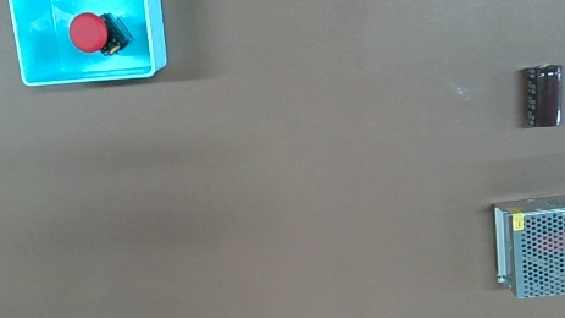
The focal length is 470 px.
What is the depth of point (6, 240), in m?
0.608
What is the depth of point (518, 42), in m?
0.489
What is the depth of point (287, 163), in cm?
54.5
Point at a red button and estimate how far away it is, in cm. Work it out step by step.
Location: (87, 28)
Edge pixels: (70, 32), (107, 32)
Apparent span = 107 − 70 = 37 px
Actual span ≈ 3.7 cm
Distance from the camera = focal length × actual span ÷ apparent span = 470 × 3.7 ÷ 37 = 47.0 cm
